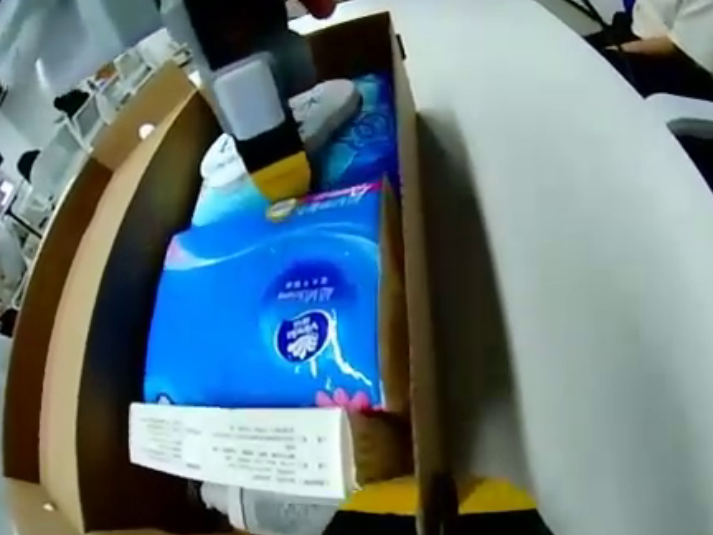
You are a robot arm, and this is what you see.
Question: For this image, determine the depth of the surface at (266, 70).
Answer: 10.9 cm

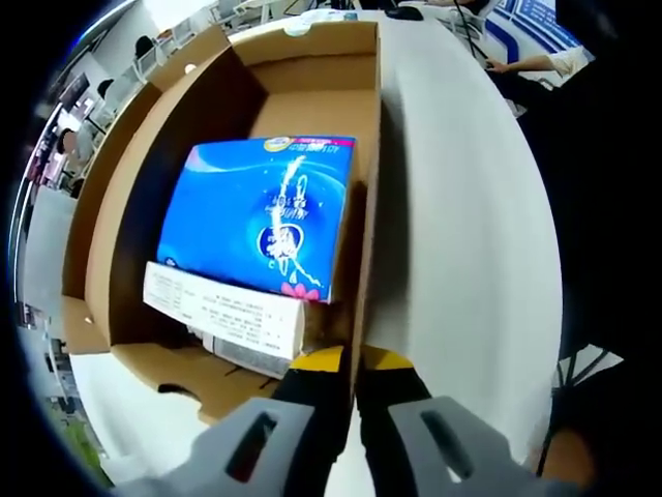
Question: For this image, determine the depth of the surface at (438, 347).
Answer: 14.4 cm

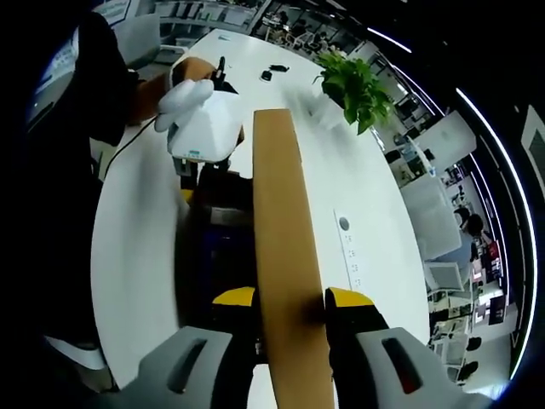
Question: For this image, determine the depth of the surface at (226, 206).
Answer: 27.9 cm

